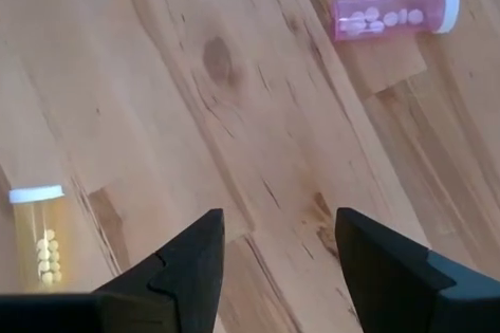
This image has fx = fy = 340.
**Question:** After rotating the image 360 degrees, does the yellow bottle seen at (40, 204) appear to the left of the pink bottle seen at (413, 10)?
**Answer:** yes

**Question:** In pixel coordinates with the origin at the top-left and y increasing downward, which has the smaller y value: the yellow bottle seen at (40, 204) or the pink bottle seen at (413, 10)?
**Answer:** the pink bottle

**Question:** Suppose something hits the yellow bottle seen at (40, 204) on the side opposite the pink bottle seen at (413, 10). Does the yellow bottle seen at (40, 204) move right or left in the image?
**Answer:** right

